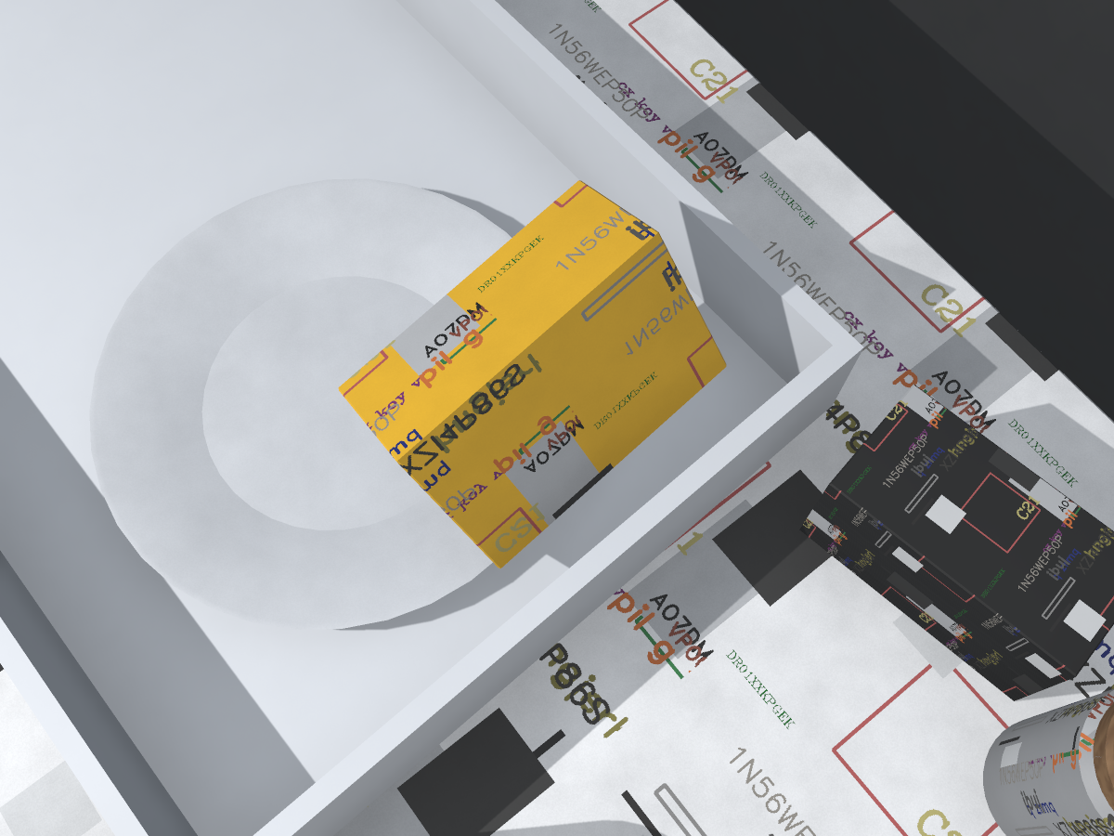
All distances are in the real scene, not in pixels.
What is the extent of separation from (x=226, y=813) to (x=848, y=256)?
44.6 centimetres

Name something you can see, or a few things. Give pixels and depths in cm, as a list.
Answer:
- plate (265, 413): 62.5 cm

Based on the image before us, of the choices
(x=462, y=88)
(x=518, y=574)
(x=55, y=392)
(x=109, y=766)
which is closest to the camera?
(x=109, y=766)

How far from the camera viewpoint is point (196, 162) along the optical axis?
0.69 m

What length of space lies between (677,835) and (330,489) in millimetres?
247

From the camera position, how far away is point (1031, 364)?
0.64 m

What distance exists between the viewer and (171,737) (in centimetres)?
56.7

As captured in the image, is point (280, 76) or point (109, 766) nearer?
point (109, 766)

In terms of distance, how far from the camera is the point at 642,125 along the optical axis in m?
0.70

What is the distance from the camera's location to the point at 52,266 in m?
0.67

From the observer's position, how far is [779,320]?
1.933 feet

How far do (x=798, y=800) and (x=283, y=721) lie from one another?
255 mm

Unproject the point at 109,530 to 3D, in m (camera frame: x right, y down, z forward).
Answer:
(-0.237, 0.060, 0.607)

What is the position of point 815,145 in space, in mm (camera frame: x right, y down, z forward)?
(156, -164, 691)

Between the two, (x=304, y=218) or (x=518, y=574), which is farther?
(x=304, y=218)

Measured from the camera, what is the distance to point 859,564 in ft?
1.90

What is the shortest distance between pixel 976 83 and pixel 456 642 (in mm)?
777

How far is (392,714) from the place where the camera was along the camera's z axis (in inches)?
22.41
